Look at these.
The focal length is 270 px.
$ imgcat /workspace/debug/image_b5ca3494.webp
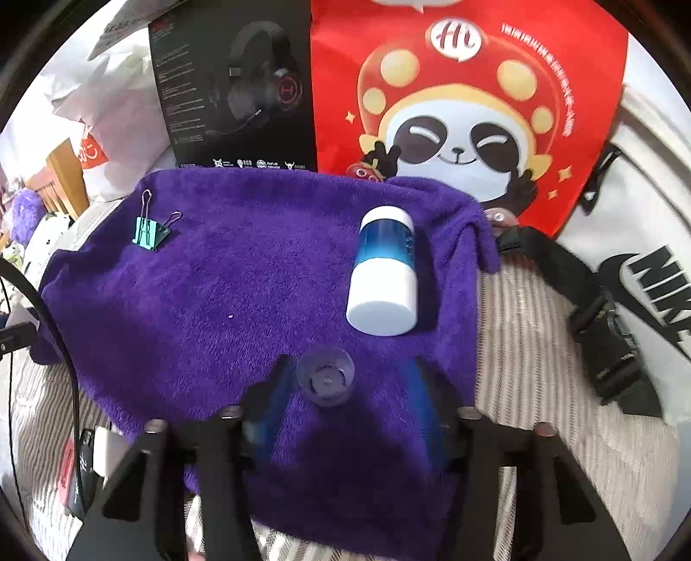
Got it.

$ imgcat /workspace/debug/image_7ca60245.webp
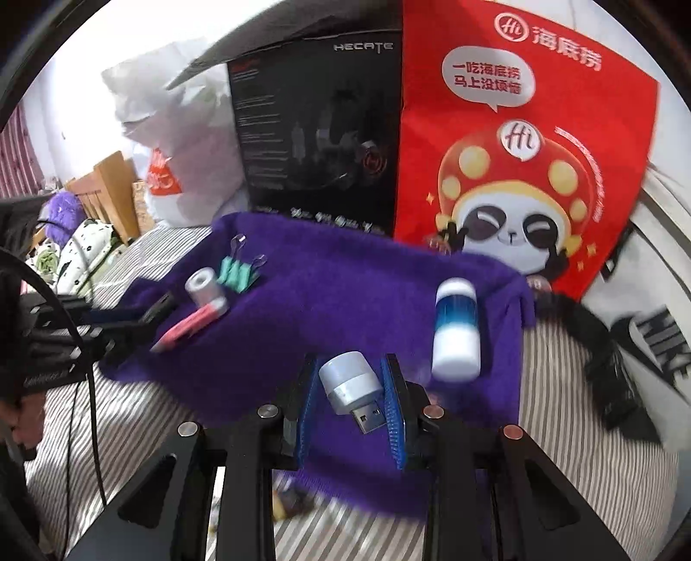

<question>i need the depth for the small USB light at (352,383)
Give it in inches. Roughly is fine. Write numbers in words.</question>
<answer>four inches</answer>
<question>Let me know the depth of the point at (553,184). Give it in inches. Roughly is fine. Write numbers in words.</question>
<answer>six inches</answer>
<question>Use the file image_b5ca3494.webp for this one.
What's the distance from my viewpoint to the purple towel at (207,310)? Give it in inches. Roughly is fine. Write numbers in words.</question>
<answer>six inches</answer>
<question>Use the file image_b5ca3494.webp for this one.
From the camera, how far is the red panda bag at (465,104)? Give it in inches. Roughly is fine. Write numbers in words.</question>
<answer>five inches</answer>
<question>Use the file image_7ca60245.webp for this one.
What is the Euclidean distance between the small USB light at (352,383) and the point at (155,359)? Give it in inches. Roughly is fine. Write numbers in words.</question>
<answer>eight inches</answer>
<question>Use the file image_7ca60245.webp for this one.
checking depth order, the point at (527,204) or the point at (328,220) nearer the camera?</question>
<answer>the point at (527,204)</answer>
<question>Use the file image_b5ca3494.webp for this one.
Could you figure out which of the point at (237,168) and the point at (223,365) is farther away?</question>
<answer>the point at (237,168)</answer>
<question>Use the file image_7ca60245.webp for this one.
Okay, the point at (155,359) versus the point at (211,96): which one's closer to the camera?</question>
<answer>the point at (155,359)</answer>
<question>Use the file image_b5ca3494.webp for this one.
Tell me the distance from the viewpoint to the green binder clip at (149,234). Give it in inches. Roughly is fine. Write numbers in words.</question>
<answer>seven inches</answer>
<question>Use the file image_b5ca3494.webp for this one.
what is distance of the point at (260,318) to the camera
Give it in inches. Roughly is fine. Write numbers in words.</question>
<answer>six inches</answer>
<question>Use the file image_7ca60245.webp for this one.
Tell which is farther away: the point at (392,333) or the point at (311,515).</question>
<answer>the point at (392,333)</answer>
